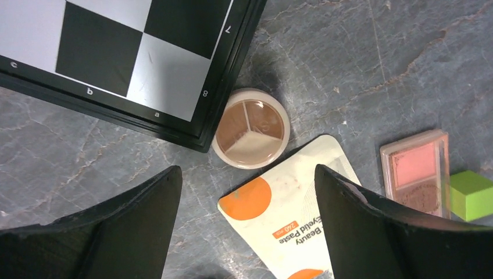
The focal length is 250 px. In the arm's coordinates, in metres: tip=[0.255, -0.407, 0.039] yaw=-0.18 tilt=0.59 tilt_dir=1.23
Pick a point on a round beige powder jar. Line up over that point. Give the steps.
Round beige powder jar: at (250, 139)
Spot straight below the gripper: (245, 165)
Error right in the image ≈ 0.003 m
Error up in the image ≈ 0.017 m
Image right, in the arm's axes = (cos(yaw), sin(yaw)) = (cos(-0.18), sin(-0.18)) = (0.984, -0.179)
Image up, in the arm's axes = (-sin(yaw), cos(yaw)) = (0.179, 0.984)
Move = error right × image right + error up × image up = 0.003 × (0.984, -0.179) + 0.017 × (0.179, 0.984) = (0.006, 0.016) m
Goal = tip + move = (0.255, -0.407) + (0.006, 0.016) = (0.261, -0.391) m
Length of the move = √(0.006² + 0.016²) = 0.017 m
Lined up before the move (within 0.02 m)? 0.017 < 0.02, so yes
